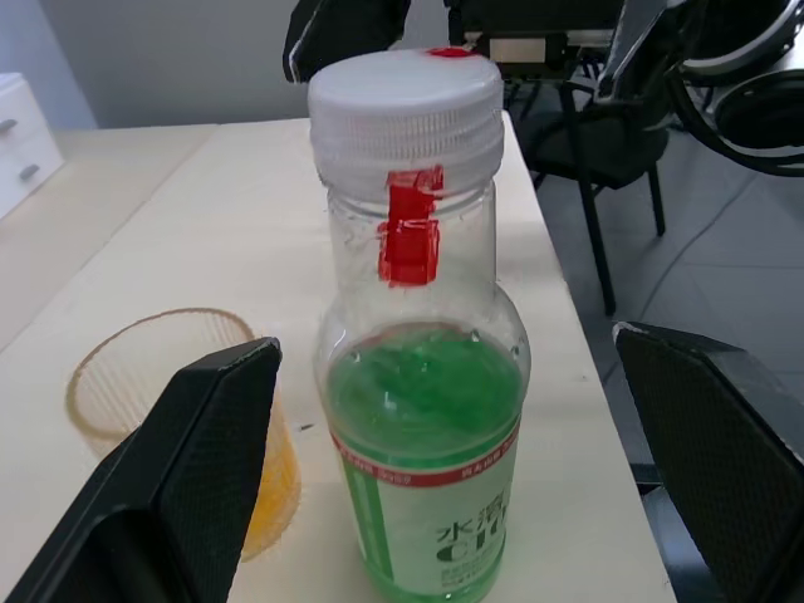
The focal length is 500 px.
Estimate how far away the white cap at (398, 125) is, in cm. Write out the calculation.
Physical size ≈ 3.5 cm
Edge pixels: (312, 132), (500, 117)
Size in the image = √((500 - 312)² + (132 - 117)²) = 189 px
Distance = focal length · physical size / size in the image = 500 · 3.5 / 189 = 9.3 cm
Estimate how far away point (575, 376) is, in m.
0.29
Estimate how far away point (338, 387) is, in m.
0.14
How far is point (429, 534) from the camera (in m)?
0.15
